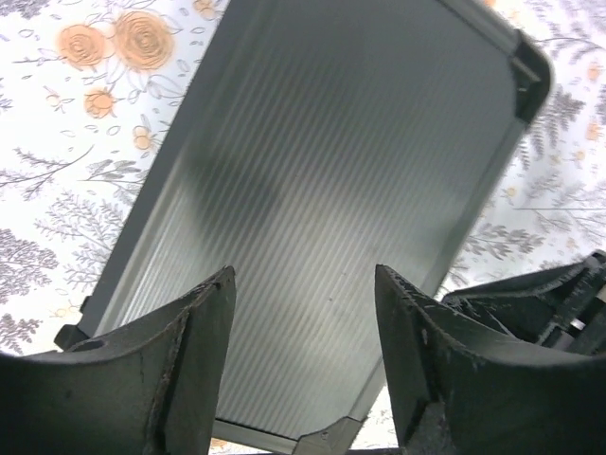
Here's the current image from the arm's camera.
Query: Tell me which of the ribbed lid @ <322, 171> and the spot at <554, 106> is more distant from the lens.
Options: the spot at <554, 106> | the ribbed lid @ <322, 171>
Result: the spot at <554, 106>
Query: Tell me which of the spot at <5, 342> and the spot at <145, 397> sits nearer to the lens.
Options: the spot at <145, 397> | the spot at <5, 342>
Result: the spot at <145, 397>
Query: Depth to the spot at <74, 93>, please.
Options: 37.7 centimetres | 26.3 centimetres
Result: 26.3 centimetres
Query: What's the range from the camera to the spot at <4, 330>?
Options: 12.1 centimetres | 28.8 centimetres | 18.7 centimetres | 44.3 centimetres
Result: 28.8 centimetres
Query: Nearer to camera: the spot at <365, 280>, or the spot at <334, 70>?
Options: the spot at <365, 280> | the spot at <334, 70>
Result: the spot at <334, 70>
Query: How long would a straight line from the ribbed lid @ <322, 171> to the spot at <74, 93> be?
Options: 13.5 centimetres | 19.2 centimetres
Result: 19.2 centimetres
